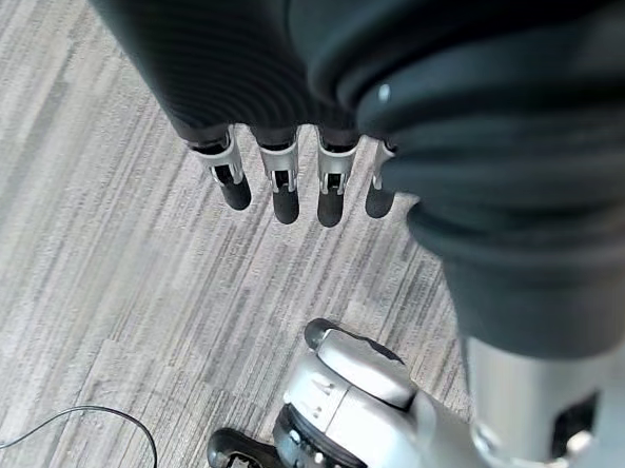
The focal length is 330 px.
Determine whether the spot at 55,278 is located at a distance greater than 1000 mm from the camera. Nope
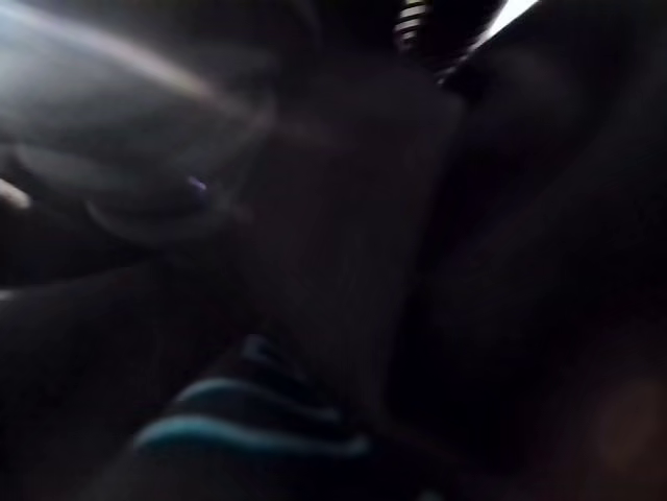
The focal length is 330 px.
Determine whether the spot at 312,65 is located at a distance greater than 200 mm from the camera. Nope
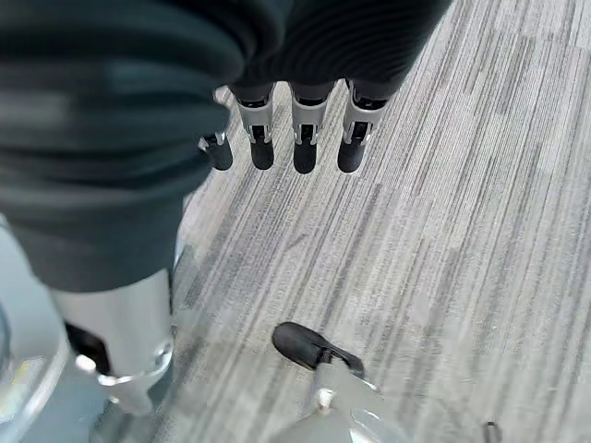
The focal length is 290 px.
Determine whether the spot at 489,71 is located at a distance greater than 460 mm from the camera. Yep
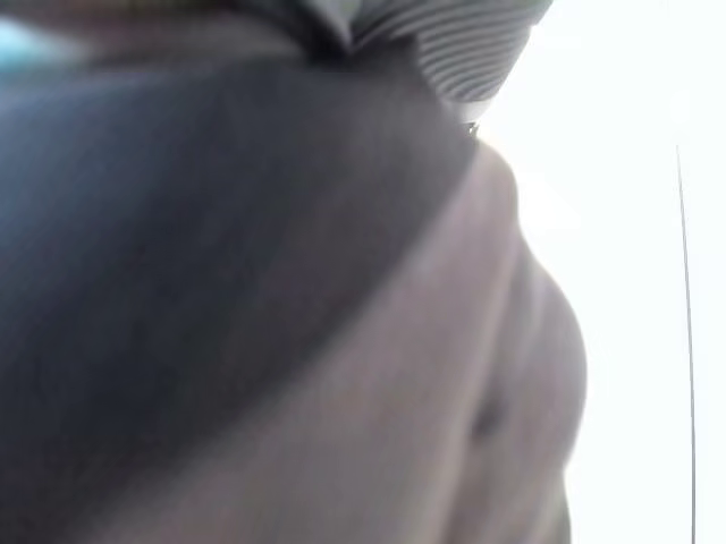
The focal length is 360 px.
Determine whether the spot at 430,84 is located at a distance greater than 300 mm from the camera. Nope
